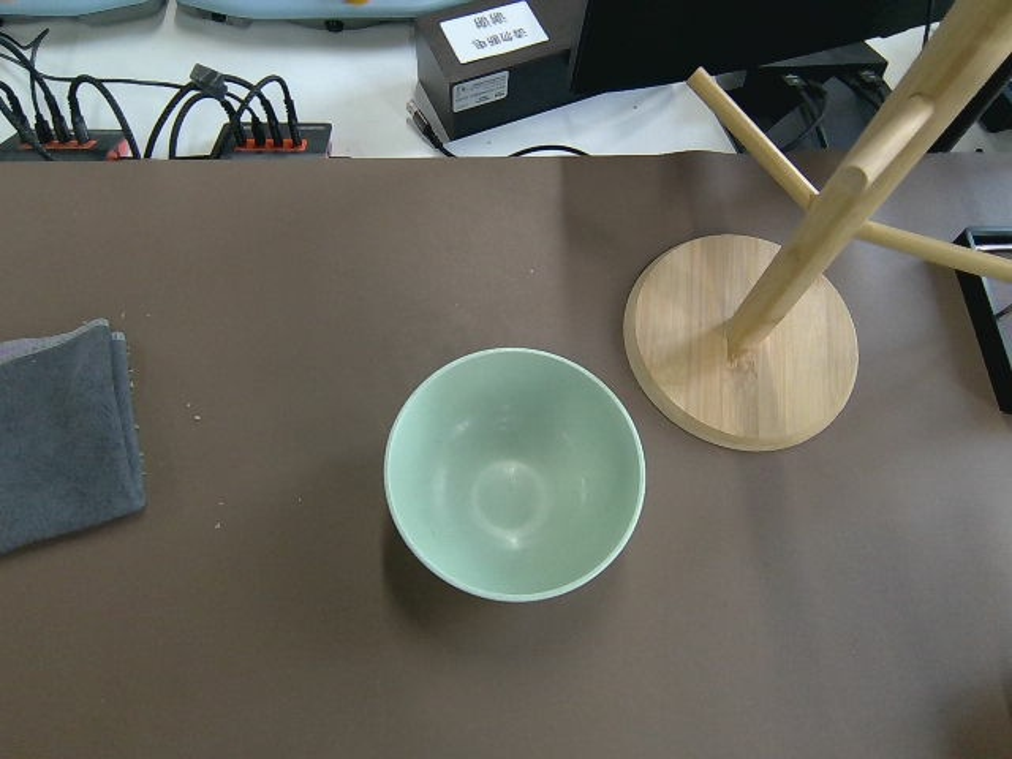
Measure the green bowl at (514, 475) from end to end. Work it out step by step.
Real span ≈ 13.3 cm
Edges: (385, 474), (644, 474)
Span in pixels = 644 - 385 = 259 px
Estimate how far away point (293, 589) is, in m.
0.400
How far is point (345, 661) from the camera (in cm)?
38.7
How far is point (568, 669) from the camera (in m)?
0.392
